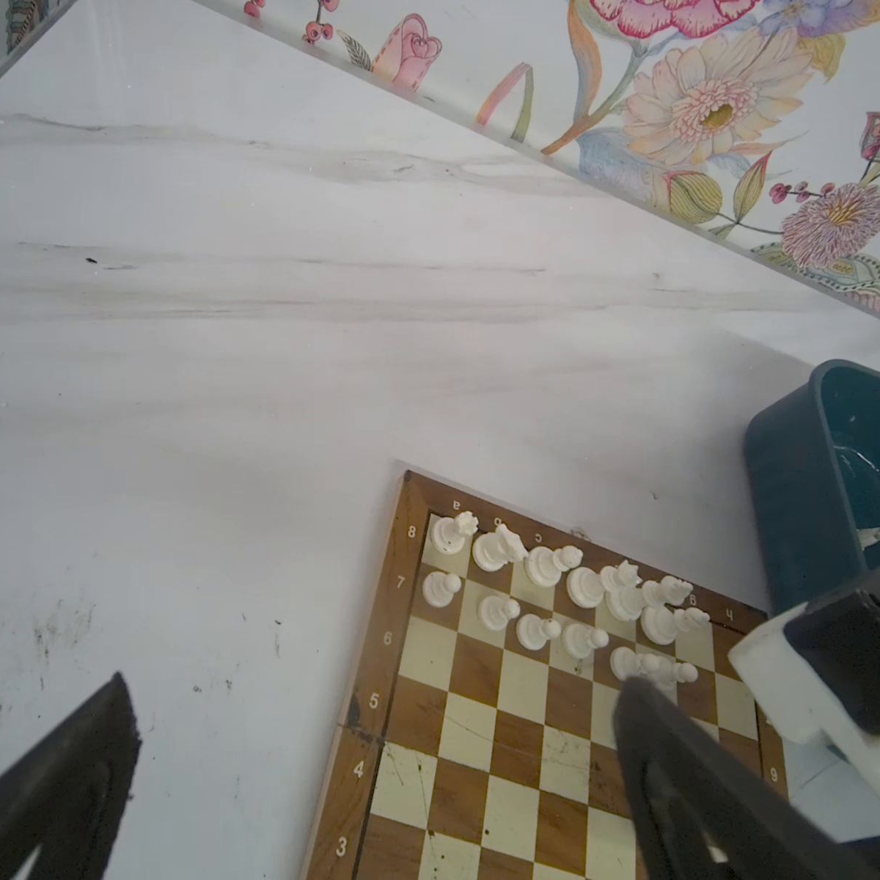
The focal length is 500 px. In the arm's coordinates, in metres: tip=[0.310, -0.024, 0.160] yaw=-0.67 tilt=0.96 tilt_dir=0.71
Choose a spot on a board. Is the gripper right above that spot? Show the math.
Board: at (474, 783)
Going straight down, the gripper lands at: (283, 702)
Offset right in the picture ≈ 0.085 m
Offset up in the picture ≈ -0.031 m
Picture right, in the arm's axes = (cos(yaw), sin(yaw)) = (cos(-0.67), sin(-0.67)) = (0.784, -0.621)
Picture up, in the arm's axes = (-sin(yaw), cos(yaw)) = (0.621, 0.784)
Move = offset right · picture right + offset up · picture up = 0.085 · (0.784, -0.621) + (-0.031) · (0.621, 0.784) = (0.047, -0.077) m
Target = tip + move = (0.310, -0.024) + (0.047, -0.077) = (0.357, -0.101) m
Length of the move = √(0.047² + (-0.077)²) = 0.090 m
Lined up (within 0.02 m)? 0.090 ≥ 0.02, so no
